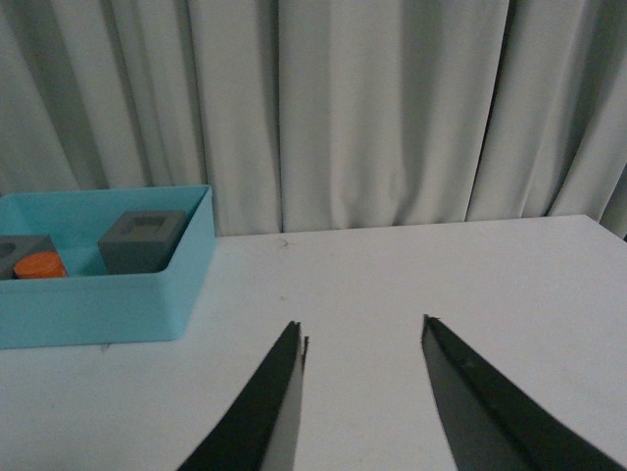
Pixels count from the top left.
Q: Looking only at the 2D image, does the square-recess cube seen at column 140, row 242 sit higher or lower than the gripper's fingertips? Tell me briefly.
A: The square-recess cube seen at column 140, row 242 is higher in the 2D image.
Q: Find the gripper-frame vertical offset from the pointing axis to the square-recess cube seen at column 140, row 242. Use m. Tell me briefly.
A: Move the gripper 0.177 meters down.
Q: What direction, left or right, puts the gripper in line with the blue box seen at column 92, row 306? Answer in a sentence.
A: Compared with the jaws, the blue box seen at column 92, row 306 is off to the left.
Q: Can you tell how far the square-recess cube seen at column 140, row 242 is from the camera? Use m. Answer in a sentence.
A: Measured from the camera, the square-recess cube seen at column 140, row 242 is 0.487 meters away.
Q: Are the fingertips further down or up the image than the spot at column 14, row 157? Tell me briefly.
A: In the image, the fingertips appear further down.
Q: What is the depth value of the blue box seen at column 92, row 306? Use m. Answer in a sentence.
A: The depth of the blue box seen at column 92, row 306 is 0.416 meters.
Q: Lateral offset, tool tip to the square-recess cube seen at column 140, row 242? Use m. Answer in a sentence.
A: In the left-right direction, the square-recess cube seen at column 140, row 242 is displaced from the claw by 0.226 meters left.
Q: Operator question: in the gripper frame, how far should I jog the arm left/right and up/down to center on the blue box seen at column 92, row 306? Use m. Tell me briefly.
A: It's 0.247 meters left and 0.200 meters down.
